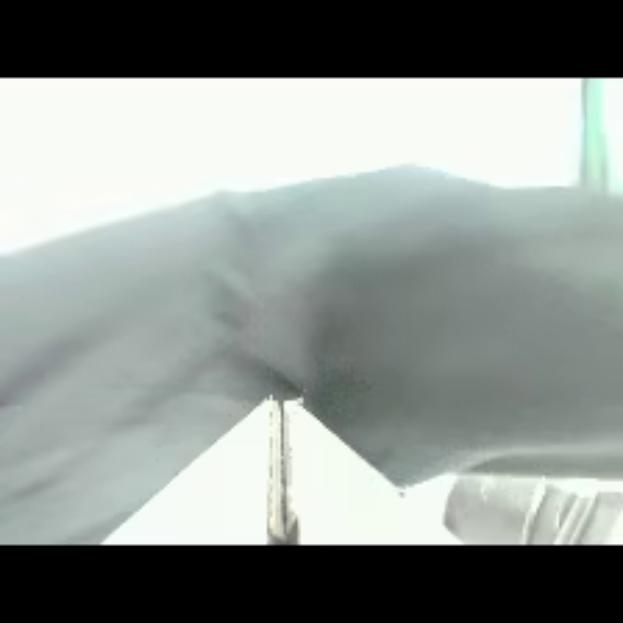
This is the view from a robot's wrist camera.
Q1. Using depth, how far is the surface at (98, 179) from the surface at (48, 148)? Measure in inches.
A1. 1.0 inches

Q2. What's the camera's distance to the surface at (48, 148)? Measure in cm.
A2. 27.0 centimetres

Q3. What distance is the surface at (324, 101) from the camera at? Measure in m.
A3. 0.385 metres

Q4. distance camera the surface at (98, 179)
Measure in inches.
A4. 11.4 inches

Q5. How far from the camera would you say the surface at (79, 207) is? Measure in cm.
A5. 28.2 centimetres

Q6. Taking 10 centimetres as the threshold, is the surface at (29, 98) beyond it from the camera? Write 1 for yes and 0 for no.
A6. 1

